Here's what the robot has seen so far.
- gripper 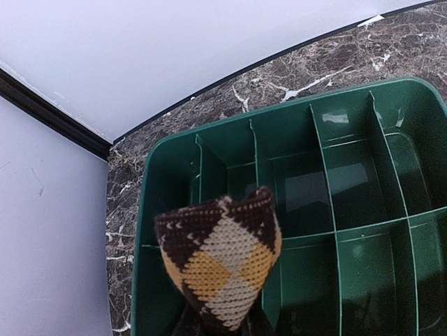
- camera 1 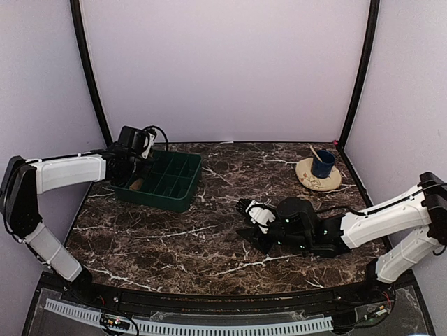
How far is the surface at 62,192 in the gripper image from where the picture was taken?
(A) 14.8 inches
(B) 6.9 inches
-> (A)
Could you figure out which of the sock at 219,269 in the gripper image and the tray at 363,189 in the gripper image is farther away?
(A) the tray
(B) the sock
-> (A)
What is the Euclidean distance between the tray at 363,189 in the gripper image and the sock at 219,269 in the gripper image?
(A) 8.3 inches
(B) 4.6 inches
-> (A)
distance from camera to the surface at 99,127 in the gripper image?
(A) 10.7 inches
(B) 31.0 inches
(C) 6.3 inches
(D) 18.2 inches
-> (D)
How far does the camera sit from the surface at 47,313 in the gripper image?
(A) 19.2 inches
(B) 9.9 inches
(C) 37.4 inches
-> (B)
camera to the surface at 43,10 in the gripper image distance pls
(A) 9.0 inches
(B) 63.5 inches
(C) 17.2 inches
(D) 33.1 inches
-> (A)
